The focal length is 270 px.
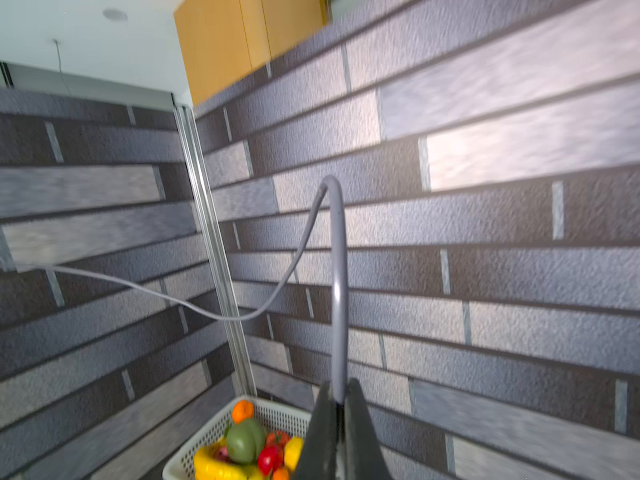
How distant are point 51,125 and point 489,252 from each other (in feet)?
2.843

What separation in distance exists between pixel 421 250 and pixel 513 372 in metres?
0.233

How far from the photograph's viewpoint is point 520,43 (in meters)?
0.339

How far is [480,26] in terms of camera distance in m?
0.362

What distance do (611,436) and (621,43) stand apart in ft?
1.575

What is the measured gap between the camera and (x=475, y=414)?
1.538ft

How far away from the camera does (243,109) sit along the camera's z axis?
662 mm

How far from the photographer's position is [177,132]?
0.780 m

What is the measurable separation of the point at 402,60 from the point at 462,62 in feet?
0.306

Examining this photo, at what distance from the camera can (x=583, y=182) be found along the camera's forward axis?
32.4cm

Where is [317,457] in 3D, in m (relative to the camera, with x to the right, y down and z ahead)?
(0.000, 0.047, 0.063)

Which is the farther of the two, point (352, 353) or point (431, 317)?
point (352, 353)

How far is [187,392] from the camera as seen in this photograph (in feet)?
2.566

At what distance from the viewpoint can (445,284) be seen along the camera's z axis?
1.502 ft

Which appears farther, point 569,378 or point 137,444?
point 137,444

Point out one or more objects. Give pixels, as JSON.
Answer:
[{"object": "grey cable", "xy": [337, 291]}]

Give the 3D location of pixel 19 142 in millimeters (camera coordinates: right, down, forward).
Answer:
(-571, -174, 553)

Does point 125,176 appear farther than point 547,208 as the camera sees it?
Yes
